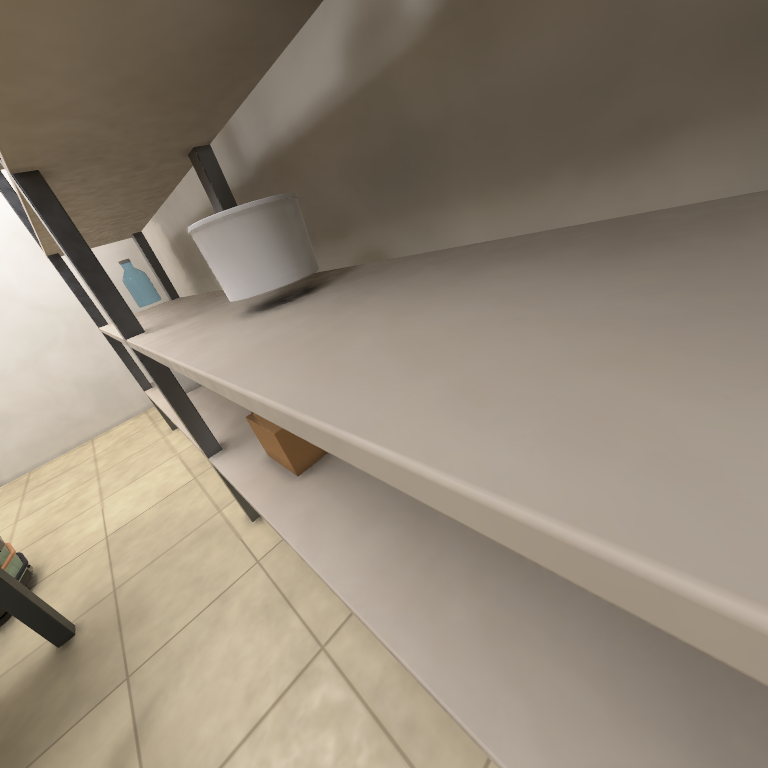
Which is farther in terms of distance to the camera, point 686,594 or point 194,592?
point 194,592

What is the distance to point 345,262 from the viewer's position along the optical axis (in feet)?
3.949

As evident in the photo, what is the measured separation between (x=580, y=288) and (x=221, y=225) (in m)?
0.626

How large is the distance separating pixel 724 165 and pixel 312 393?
67.5cm

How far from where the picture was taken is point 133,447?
8.474 ft

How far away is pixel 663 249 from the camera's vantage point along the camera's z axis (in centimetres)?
32.1

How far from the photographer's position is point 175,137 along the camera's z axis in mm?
999

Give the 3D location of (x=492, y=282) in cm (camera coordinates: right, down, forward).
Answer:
(12.7, -11.9, 39.8)

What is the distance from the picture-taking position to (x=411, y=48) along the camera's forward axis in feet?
2.294

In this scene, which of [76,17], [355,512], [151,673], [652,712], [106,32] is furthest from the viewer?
[151,673]

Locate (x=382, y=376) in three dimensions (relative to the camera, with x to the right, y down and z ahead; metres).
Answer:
(-0.001, -0.006, 0.266)

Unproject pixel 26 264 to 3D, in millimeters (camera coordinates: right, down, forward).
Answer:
(-2760, -922, 2625)

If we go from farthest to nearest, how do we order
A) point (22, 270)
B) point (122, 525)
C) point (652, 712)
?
point (22, 270) > point (122, 525) > point (652, 712)

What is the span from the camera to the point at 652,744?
0.389m

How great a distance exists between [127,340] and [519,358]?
122.8 cm

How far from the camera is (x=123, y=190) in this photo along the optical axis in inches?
51.91

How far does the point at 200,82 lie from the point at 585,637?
1.277m

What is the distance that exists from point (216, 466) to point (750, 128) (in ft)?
4.888

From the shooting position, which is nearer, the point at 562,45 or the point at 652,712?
the point at 652,712

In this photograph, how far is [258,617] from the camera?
107.1 centimetres

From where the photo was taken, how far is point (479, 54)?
625 mm

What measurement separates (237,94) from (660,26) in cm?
89.1

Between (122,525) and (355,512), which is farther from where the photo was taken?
(122,525)
